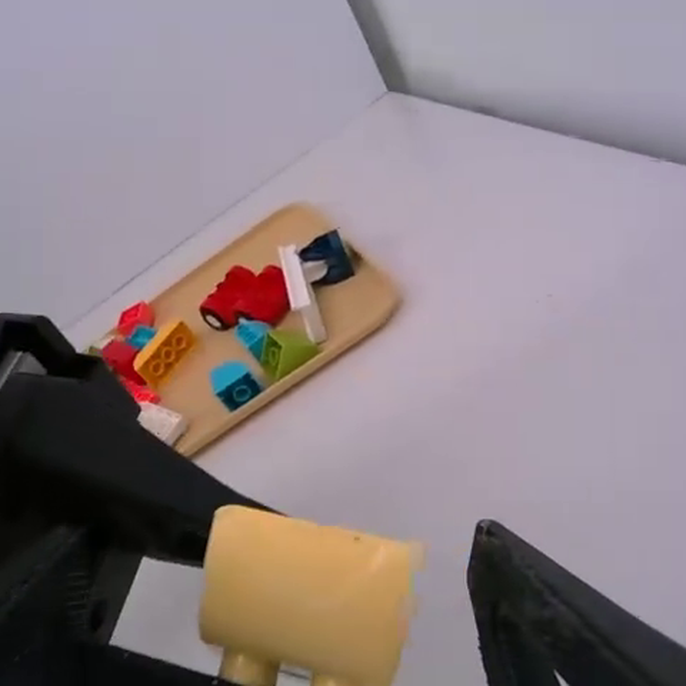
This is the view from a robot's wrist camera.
If this shot were printed on clear film and looked at from the back, would the paler yellow studded block at (175, 339) appear on the left or right of the skewed block at (310, 596)?
right

If I pad the canvas so the paler yellow studded block at (175, 339) ends up centred, which side needs the extra padding, left or right?
left

If a grayscale depth render shows close things white and distant things black, which would be blacker, the car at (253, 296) or the skewed block at (310, 596)?
the car

To bring the camera into contact with one of the skewed block at (310, 596) or the car, which needs more travel?
the car

